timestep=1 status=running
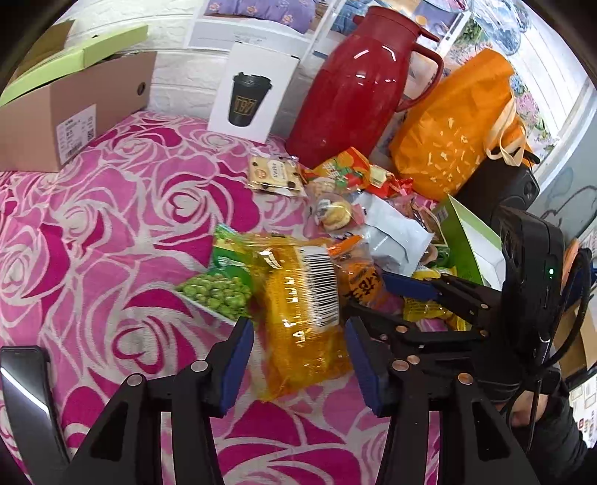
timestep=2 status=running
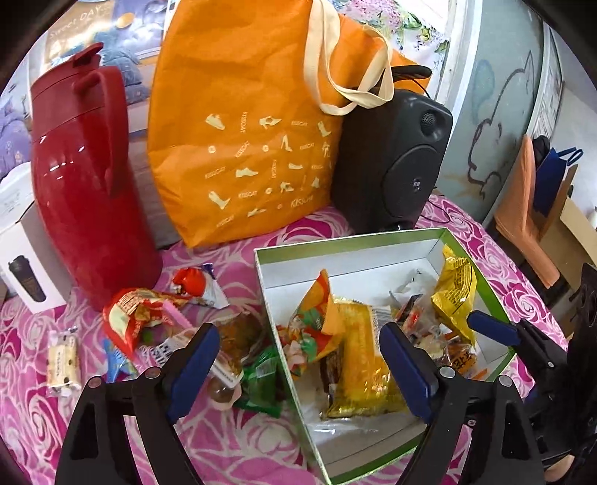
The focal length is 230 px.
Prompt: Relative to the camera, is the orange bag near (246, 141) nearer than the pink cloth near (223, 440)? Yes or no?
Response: No

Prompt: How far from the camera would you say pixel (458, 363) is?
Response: About 7.4 inches

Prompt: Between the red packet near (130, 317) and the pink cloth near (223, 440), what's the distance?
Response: About 5.4 inches

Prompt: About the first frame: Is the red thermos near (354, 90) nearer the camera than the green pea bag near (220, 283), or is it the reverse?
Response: The green pea bag

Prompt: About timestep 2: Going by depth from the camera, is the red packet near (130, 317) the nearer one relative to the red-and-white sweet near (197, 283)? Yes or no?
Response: Yes

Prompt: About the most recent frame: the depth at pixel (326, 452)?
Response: About 6.1 inches

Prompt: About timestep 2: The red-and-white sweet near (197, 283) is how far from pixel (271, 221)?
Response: About 5.3 inches

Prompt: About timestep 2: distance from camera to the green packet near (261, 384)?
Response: About 6.5 inches

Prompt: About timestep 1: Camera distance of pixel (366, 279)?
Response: About 6.6 inches

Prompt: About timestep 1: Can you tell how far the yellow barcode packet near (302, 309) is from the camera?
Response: About 5.0 inches

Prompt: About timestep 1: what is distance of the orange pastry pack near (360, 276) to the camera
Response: About 6.6 inches

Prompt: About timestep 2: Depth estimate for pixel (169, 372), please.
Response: About 2.7 inches

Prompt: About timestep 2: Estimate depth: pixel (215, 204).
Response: About 9.0 inches

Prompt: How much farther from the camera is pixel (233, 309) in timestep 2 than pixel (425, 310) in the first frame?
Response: 1.7 inches

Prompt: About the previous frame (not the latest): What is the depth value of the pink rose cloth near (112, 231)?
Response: About 5.8 inches

